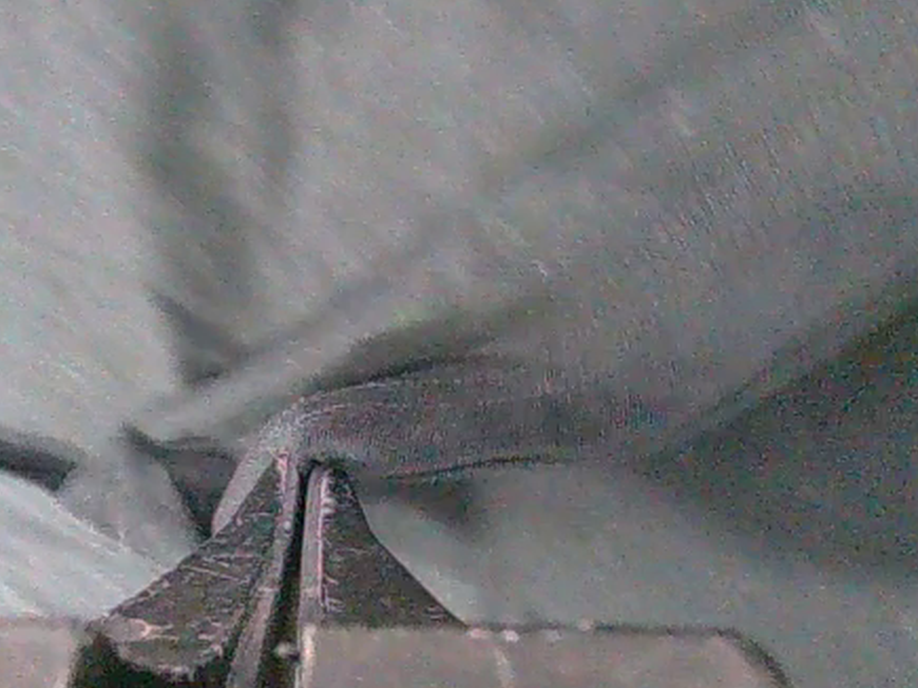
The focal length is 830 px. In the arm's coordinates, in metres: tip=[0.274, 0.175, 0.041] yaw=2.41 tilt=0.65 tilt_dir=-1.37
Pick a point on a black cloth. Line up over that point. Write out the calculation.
Black cloth: at (448, 410)
Going straight down, the gripper lands at: (370, 420)
Offset right in the image ≈ 0.014 m
Offset up in the image ≈ 0.003 m
Image right, in the arm's axes = (cos(yaw), sin(yaw)) = (cos(2.41), sin(2.41)) = (-0.744, 0.668)
Image up, in the arm's axes = (-sin(yaw), cos(yaw)) = (-0.668, -0.744)
Move = offset right · image right + offset up · image up = 0.014 · (-0.744, 0.668) + 0.003 · (-0.668, -0.744) = (-0.012, 0.007) m
Goal = tip + move = (0.274, 0.175) + (-0.012, 0.007) = (0.262, 0.182) m
Distance to move = √((-0.012)² + 0.007²) = 0.014 m
Already lined up (within 0.02 m)? 0.014 < 0.02, so yes
